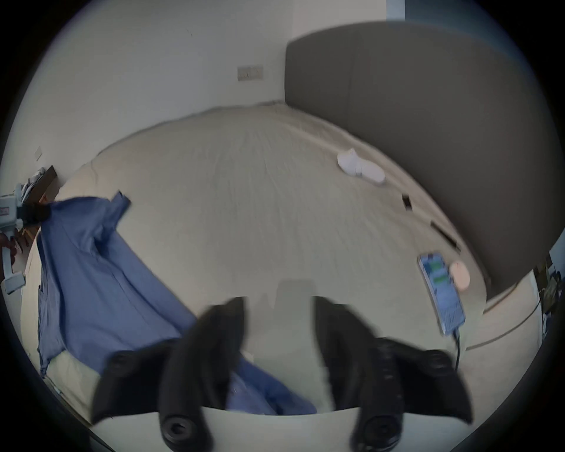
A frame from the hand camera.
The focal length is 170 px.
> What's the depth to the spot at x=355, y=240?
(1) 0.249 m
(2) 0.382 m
(1)
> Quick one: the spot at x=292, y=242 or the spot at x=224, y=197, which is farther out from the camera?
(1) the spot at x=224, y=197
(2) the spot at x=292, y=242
(1)
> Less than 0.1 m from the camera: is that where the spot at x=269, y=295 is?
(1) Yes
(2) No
(2)
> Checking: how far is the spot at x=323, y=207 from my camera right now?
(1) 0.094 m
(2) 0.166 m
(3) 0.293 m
(3)
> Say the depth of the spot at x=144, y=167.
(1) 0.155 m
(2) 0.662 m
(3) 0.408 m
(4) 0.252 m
(3)
